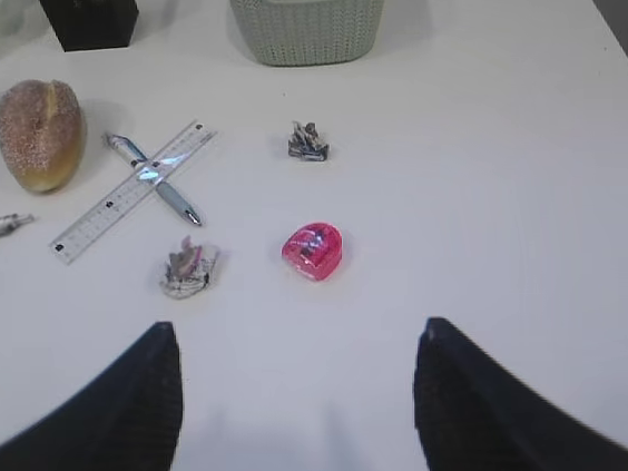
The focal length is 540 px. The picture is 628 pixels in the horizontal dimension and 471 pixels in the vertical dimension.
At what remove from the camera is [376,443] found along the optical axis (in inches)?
12.55

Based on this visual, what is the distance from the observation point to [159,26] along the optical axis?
1.963 feet

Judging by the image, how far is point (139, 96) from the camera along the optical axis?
1.719ft

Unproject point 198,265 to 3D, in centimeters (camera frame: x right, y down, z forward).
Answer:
(-8.0, 2.1, 38.0)

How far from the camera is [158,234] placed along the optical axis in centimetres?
41.9

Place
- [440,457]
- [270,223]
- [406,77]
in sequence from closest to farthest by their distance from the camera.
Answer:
1. [440,457]
2. [270,223]
3. [406,77]

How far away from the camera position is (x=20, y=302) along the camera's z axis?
0.391m

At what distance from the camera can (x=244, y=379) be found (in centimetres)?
34.6

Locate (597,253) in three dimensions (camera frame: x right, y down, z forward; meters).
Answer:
(0.194, 0.012, 0.383)

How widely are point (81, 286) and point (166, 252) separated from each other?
6.4cm

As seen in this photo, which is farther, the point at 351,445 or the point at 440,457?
the point at 351,445

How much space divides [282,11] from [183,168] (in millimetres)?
164

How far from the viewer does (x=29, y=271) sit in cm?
40.6

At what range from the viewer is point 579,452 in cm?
7.2

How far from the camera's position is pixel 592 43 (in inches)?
20.50

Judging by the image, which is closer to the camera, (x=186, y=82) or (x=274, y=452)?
(x=274, y=452)

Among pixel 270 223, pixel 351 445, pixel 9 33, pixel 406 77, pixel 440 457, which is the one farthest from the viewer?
pixel 9 33

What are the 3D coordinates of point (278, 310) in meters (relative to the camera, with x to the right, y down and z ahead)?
(-0.024, 0.051, 0.373)

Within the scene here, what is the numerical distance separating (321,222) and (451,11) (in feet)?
1.003

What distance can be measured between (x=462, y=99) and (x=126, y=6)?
36.2cm

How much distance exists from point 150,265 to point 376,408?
19.1 centimetres

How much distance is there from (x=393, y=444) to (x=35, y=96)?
1.228ft

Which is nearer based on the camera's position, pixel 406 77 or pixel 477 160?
pixel 477 160
